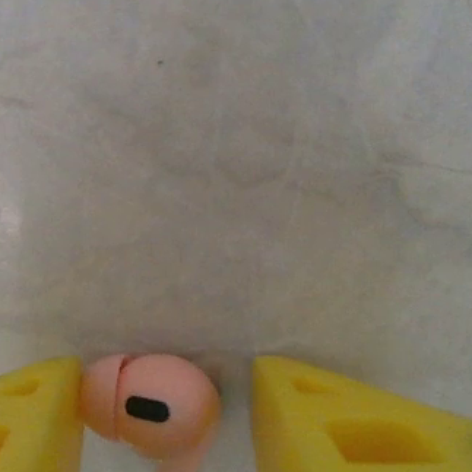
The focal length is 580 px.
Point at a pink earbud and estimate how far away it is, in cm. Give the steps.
Pixel: (145, 402)
Edge pixels: (126, 442), (208, 378)
Size in the image = sqrt((208 - 126)^2 + (442 - 378)^2) = 104 px
Physical size: about 1.6 cm
Depth = focal length * physical size / size in the image = 580 * 1.6 / 104 = 8.9 cm
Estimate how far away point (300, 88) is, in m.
0.07
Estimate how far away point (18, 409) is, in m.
0.07
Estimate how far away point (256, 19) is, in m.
0.07
